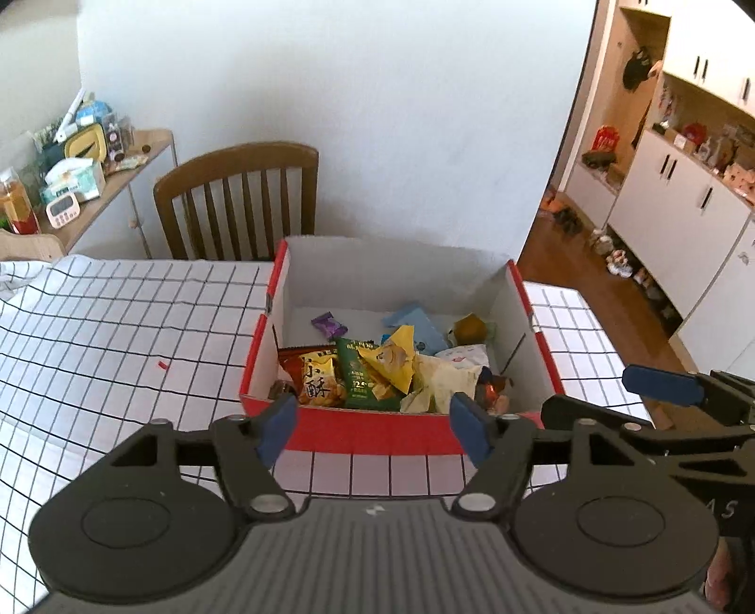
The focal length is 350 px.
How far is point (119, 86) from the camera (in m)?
0.708
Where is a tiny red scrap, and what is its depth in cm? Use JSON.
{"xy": [163, 365], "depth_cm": 37.5}
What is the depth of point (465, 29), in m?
0.724
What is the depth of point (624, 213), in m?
1.920
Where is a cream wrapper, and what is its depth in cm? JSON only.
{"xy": [443, 383], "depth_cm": 31.6}
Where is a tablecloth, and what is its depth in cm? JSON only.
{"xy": [118, 331], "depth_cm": 39.8}
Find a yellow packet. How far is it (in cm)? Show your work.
Location: (393, 362)
Endpoints: (386, 340), (409, 386)
Apparent size = sqrt((409 - 386)**2 + (386 - 340)**2) = 51 px
True size ~ 4.7 cm
Depth = focal length * true size / apparent size = 350 * 4.7 / 51 = 32.3 cm
